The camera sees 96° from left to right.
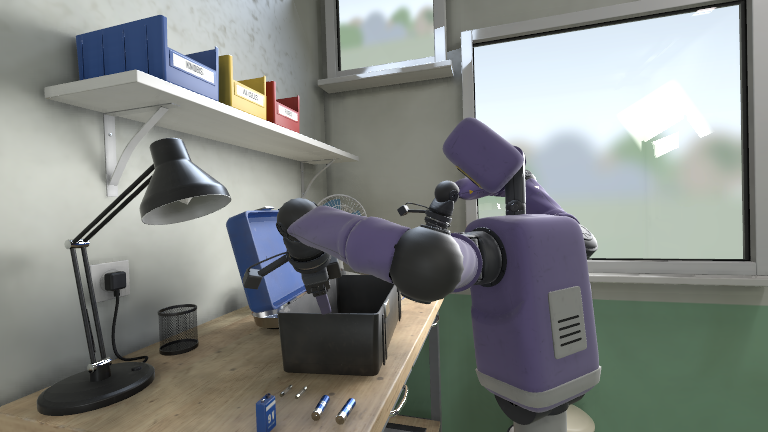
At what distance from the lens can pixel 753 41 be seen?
1.279 metres

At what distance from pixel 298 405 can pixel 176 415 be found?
0.632 ft

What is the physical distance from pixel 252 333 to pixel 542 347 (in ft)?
2.358

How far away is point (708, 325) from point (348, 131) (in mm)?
1791

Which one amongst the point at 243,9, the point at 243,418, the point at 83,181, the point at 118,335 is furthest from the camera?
the point at 243,9

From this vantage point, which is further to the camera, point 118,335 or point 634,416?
point 634,416

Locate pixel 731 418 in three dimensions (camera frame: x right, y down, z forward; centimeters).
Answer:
(139.0, 81.0, 138.6)

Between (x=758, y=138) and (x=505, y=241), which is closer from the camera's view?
(x=505, y=241)

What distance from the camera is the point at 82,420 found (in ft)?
1.808

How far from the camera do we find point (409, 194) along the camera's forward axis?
5.701 ft

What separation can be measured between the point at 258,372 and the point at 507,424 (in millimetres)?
1417

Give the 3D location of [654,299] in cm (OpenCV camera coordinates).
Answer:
(113.3, 35.0, 145.1)

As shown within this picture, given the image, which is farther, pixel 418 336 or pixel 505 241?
pixel 418 336

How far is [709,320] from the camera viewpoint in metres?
1.399

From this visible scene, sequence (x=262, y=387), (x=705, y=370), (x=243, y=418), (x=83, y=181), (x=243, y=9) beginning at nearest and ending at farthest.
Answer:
1. (x=243, y=418)
2. (x=262, y=387)
3. (x=83, y=181)
4. (x=243, y=9)
5. (x=705, y=370)

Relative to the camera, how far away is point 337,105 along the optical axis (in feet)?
6.026

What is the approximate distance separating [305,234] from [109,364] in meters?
0.529

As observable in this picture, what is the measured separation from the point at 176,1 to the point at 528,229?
1.111 m

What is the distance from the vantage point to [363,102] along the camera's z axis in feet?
5.890

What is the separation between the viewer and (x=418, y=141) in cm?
171.8

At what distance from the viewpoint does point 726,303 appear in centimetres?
138.2

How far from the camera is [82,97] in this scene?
67.7cm

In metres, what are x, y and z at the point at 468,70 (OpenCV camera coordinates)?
(0.383, -0.659, 1.569)
